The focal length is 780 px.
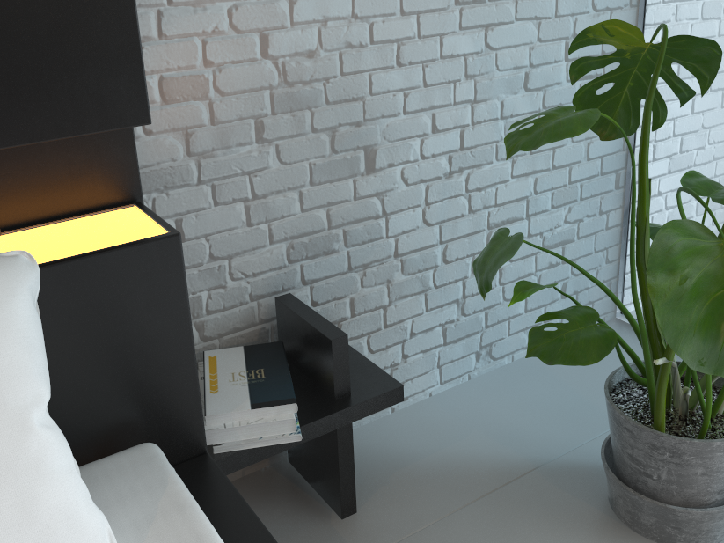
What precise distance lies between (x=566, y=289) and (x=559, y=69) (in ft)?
2.25

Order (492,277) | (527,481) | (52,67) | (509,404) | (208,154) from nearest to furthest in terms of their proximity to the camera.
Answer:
(52,67) → (492,277) → (208,154) → (527,481) → (509,404)

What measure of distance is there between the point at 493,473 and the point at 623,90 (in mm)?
938

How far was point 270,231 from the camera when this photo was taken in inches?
68.7

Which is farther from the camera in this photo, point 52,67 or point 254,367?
point 254,367

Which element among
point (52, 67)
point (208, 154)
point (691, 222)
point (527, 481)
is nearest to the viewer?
point (691, 222)

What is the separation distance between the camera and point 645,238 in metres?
1.49

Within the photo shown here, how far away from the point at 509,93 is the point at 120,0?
1116 millimetres

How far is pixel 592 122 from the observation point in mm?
1268

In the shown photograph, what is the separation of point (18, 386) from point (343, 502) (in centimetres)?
93

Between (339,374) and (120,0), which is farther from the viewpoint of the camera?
(339,374)

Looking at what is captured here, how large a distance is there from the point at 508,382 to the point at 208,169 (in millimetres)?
1122

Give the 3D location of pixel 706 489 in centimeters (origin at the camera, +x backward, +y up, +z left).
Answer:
(-161, -43, -69)

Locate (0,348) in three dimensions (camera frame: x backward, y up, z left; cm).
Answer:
(-101, -10, 47)

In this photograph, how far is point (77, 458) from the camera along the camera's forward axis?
133 cm

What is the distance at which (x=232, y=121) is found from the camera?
5.26ft

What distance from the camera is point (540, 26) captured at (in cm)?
200

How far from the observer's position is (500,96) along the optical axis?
2.00 metres

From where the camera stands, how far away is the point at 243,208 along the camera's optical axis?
5.53ft

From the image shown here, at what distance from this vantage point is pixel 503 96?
2.01 meters

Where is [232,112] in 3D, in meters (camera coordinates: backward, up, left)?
(-1.60, 0.33, 0.27)

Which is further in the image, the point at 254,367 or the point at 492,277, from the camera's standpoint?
the point at 254,367

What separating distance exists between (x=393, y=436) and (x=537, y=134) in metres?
1.02
